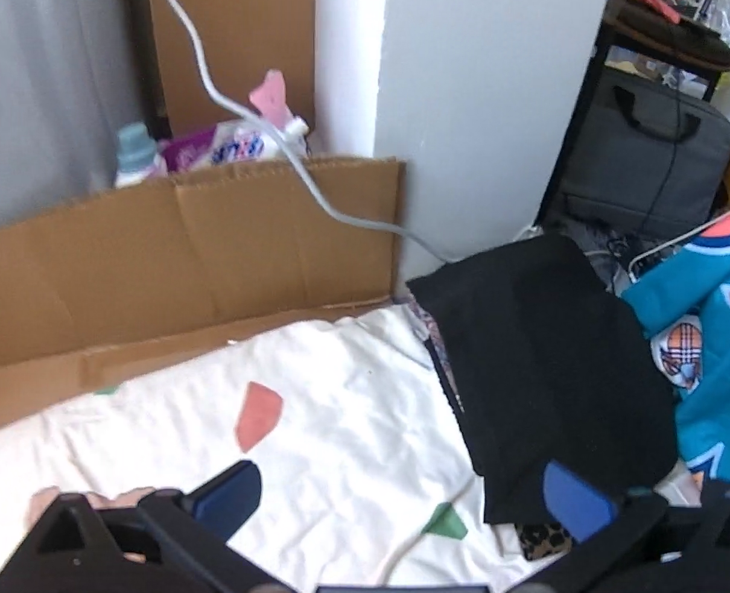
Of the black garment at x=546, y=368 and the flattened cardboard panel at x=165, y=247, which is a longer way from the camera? flattened cardboard panel
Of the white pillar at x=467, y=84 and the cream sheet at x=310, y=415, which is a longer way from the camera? cream sheet
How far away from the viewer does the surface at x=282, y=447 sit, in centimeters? 44.4
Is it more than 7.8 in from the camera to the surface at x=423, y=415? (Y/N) Y
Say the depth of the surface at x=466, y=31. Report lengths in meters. 0.356
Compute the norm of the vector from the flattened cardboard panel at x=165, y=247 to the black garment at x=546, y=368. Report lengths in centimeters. 42.5
